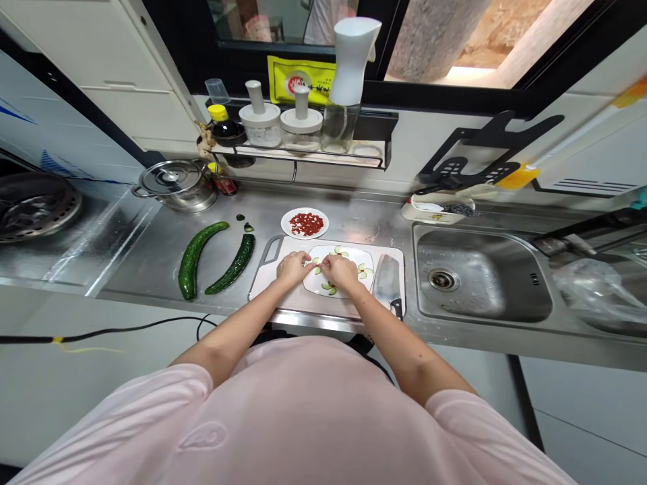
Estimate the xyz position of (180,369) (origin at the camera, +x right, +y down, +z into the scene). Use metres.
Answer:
(-0.176, 0.205, 0.253)

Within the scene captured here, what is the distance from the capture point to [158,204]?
2.182 ft

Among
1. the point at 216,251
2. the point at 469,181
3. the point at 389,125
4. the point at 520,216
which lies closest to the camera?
the point at 389,125

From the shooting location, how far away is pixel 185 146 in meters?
0.568

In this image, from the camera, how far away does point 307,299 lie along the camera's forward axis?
55.1 centimetres

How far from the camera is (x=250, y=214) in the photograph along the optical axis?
2.465 feet

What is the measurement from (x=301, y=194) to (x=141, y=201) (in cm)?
54.2

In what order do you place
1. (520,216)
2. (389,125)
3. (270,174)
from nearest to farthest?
(389,125), (270,174), (520,216)

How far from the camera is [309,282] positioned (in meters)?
0.555

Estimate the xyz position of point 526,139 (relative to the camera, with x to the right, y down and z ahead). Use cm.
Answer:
(42.0, -28.5, 47.5)

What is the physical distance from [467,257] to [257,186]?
34.05 inches

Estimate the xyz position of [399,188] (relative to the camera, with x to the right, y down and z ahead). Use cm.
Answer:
(23.3, -22.7, 68.6)

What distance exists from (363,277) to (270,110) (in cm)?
52.7

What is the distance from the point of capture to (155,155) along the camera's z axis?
59.8 cm

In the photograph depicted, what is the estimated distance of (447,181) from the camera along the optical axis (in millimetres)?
539

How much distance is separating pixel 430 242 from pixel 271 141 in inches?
28.35

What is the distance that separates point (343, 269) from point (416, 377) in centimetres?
26.2

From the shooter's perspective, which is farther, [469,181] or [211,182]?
[211,182]

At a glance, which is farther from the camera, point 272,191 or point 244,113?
point 272,191

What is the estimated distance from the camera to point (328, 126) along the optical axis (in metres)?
0.391

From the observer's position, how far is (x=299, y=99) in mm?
337

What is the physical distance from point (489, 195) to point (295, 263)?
556 mm

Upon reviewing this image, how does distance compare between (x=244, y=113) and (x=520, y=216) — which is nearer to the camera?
(x=244, y=113)
